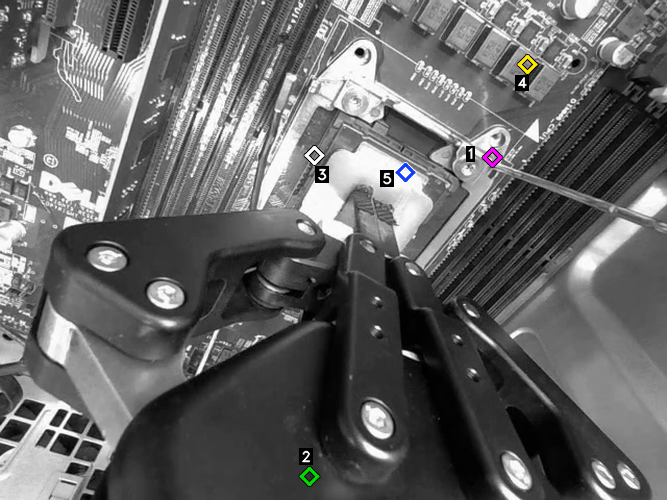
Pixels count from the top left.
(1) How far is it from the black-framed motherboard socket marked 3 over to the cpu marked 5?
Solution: 3.3 centimetres
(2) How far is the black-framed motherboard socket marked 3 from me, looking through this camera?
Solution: 14.9 centimetres
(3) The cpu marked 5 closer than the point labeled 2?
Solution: no
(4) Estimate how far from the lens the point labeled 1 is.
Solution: 14.7 centimetres
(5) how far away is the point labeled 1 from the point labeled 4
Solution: 3.2 centimetres
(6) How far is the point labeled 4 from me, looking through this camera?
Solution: 12.7 centimetres
